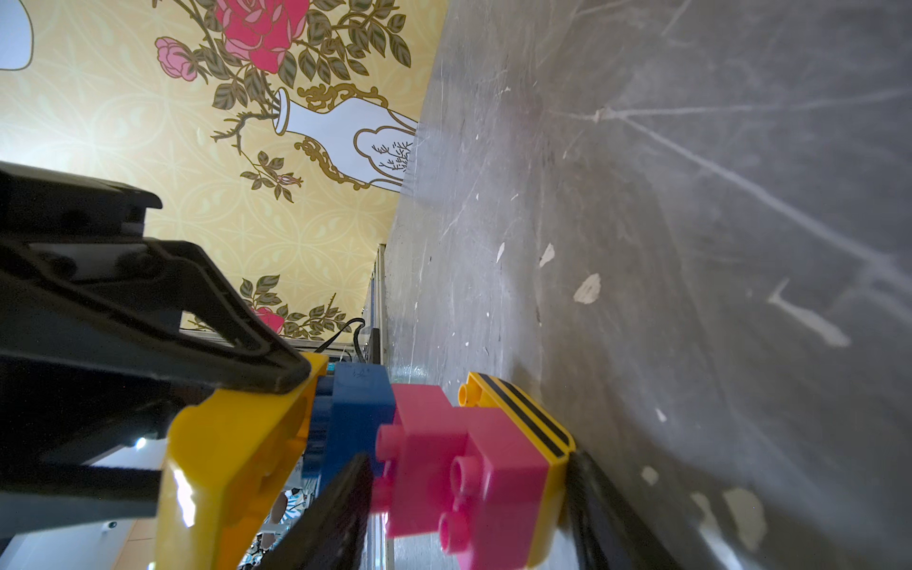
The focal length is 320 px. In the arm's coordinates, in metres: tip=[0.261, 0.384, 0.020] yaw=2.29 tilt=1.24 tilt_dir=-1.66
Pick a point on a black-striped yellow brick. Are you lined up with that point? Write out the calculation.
Black-striped yellow brick: at (523, 415)
Where the gripper would land, going straight down: (468, 470)
Offset right in the image ≈ -0.007 m (measured in the arm's xy plane; from this camera angle, the point appears right of the landing spot)
Offset up in the image ≈ 0.014 m
Image right, in the arm's axes = (cos(yaw), sin(yaw)) = (cos(2.29), sin(2.29)) = (-0.659, 0.752)
Image up, in the arm's axes = (-sin(yaw), cos(yaw)) = (-0.752, -0.659)
Move = offset right * image right + offset up * image up = -0.007 * (-0.659, 0.752) + 0.014 * (-0.752, -0.659) = (-0.006, -0.014) m
Goal = tip + move = (0.261, 0.384) + (-0.006, -0.014) = (0.255, 0.370) m
Distance to move = sqrt((-0.006)^2 + (-0.014)^2) = 0.015 m
Lined up (within 0.02 m)? 0.015 < 0.02, so yes
